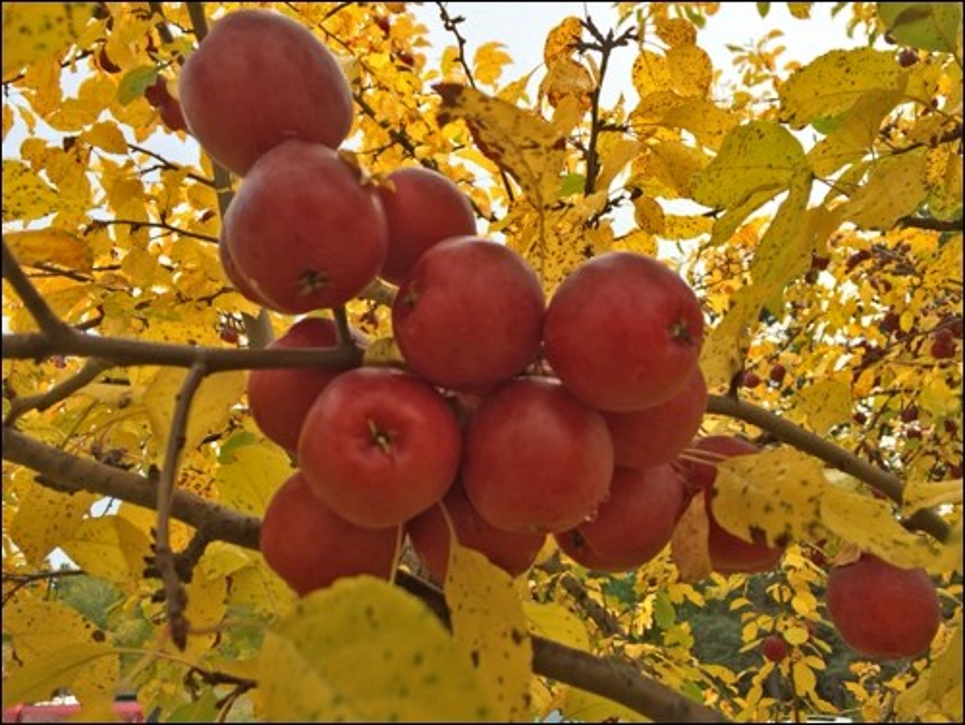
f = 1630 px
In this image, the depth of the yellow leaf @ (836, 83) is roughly 0.585 m.
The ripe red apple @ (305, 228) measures 0.045 m across.
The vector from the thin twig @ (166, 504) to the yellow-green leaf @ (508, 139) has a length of 0.148 m.
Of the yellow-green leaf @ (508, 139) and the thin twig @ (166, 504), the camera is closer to the thin twig.
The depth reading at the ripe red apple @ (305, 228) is 0.428 m.
